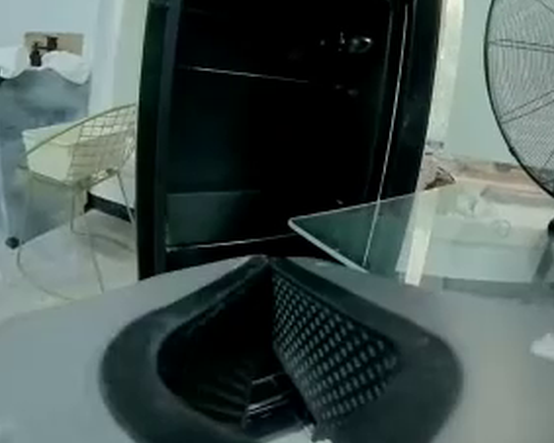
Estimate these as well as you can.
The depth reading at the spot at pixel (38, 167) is 85.0 centimetres.
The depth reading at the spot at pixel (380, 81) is 40.6 centimetres.
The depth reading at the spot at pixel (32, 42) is 120.8 centimetres.
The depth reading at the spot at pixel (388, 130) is 43.2 centimetres.
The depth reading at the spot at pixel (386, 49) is 38.2 centimetres.
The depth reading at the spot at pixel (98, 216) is 158.8 centimetres.
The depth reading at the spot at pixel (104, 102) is 140.8 centimetres.
